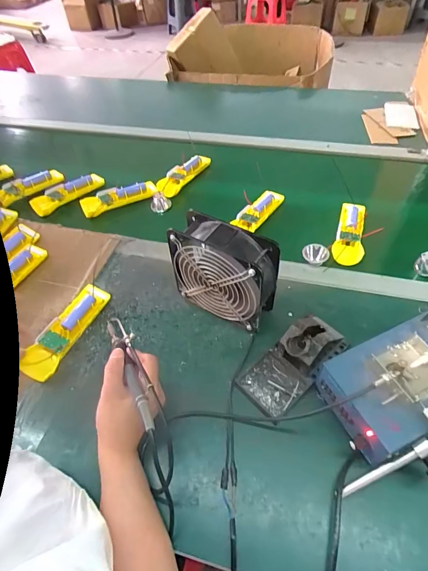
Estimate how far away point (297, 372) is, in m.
0.431
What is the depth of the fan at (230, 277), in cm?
50.6
